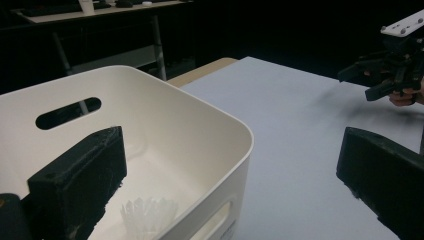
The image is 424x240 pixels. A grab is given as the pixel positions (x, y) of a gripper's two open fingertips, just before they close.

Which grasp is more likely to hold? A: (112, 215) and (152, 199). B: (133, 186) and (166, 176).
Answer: A

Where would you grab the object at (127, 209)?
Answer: [[113, 215], [152, 203]]

